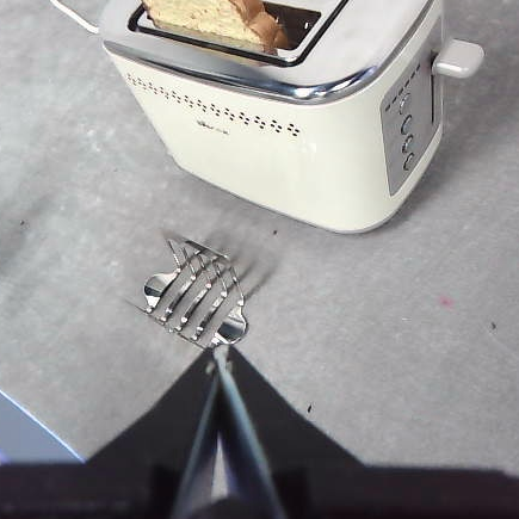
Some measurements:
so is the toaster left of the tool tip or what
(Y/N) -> N
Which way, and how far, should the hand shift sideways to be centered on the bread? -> 0.5 cm to the left
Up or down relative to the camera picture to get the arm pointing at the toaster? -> up
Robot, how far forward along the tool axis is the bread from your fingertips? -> 27.6 cm
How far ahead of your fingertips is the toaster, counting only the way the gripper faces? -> 24.7 cm
